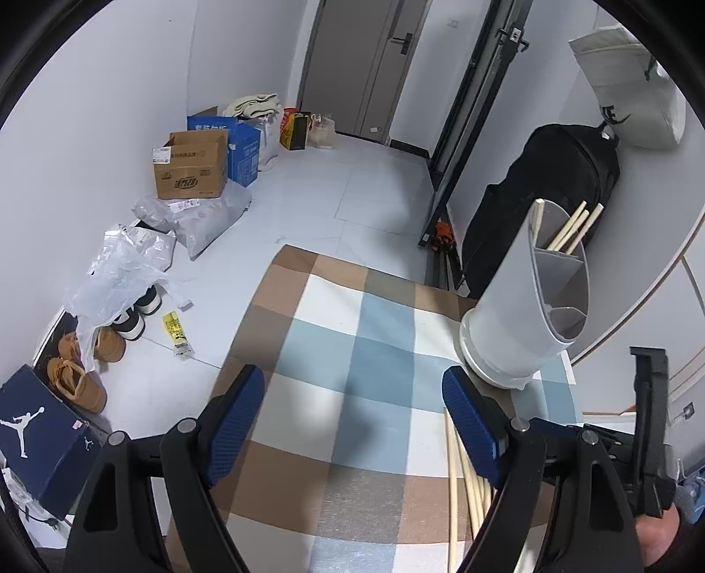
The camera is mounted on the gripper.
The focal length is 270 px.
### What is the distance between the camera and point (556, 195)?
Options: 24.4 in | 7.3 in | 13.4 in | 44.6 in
13.4 in

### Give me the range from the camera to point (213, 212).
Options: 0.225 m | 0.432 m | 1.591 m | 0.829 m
0.829 m

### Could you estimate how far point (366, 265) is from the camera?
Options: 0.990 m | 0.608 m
0.990 m

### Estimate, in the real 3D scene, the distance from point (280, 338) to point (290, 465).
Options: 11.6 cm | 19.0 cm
11.6 cm

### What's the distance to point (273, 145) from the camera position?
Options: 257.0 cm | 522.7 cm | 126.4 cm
126.4 cm

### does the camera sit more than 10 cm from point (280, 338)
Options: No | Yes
Yes

